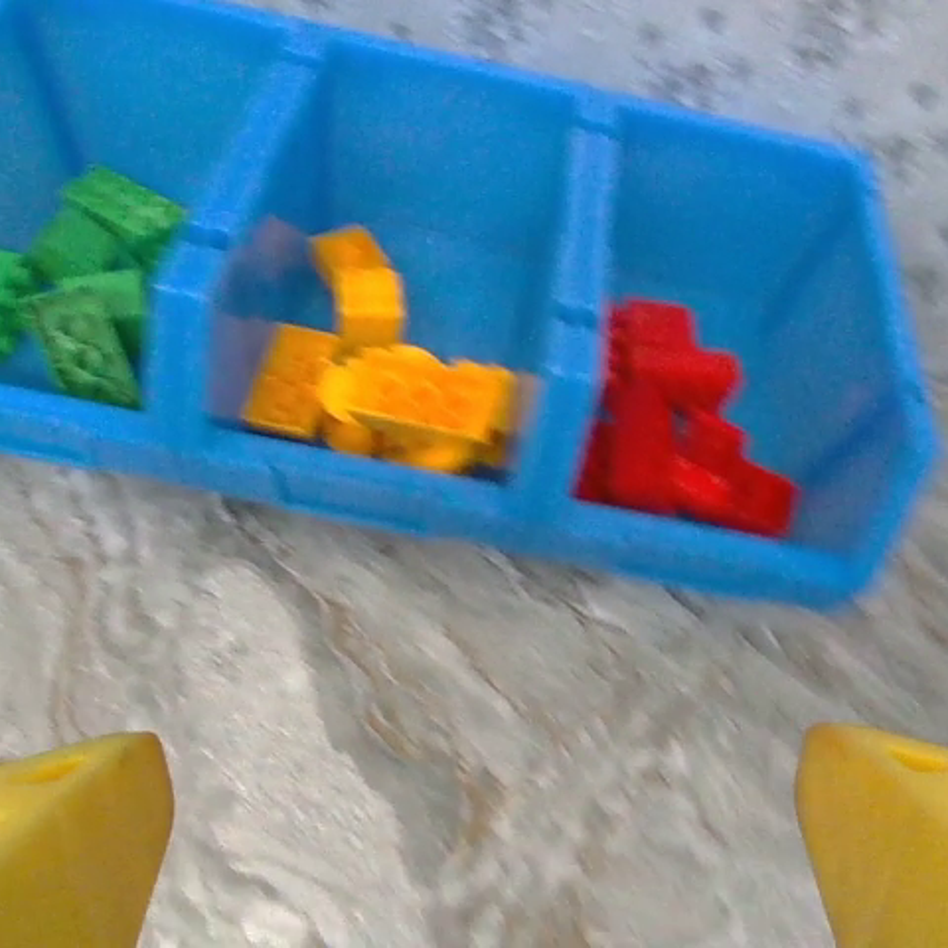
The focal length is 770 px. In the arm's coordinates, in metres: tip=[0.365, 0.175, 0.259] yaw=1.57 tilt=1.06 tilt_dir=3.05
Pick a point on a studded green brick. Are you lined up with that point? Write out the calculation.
Studded green brick: pixel (139, 216)
Where the gripper would land, going straight down: (392, 934)
Offset right in the image ≈ -0.156 m
Offset up in the image ≈ 0.335 m
Image right, in the arm's axes = (cos(yaw), sin(yaw)) = (cos(1.57), sin(1.57)) = (0.001, 1.000)
Image up, in the arm's axes = (-sin(yaw), cos(yaw)) = (-1.000, 0.001)
Move = offset right × image right + offset up × image up = -0.156 × (0.001, 1.000) + 0.335 × (-1.000, 0.001) = (-0.335, -0.156) m
Target = tip + move = (0.365, 0.175) + (-0.335, -0.156) = (0.030, 0.019) m
Length of the move = √((-0.335)² + (-0.156)²) = 0.370 m
Lined up (within 0.02 m)? 0.370 ≥ 0.02, so no
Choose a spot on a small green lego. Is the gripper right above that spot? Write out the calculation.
Small green lego: pixel (72, 247)
Where the gripper would land, going straight down: (392, 934)
Offset right in the image ≈ -0.187 m
Offset up in the image ≈ 0.311 m
Image right, in the arm's axes = (cos(yaw), sin(yaw)) = (cos(1.57), sin(1.57)) = (0.001, 1.000)
Image up, in the arm's axes = (-sin(yaw), cos(yaw)) = (-1.000, 0.001)
Move = offset right × image right + offset up × image up = -0.187 × (0.001, 1.000) + 0.311 × (-1.000, 0.001) = (-0.311, -0.187) m
Target = tip + move = (0.365, 0.175) + (-0.311, -0.187) = (0.054, -0.012) m
Length of the move = √((-0.311)² + (-0.187)²) = 0.363 m
Lined up (within 0.02 m)? 0.363 ≥ 0.02, so no
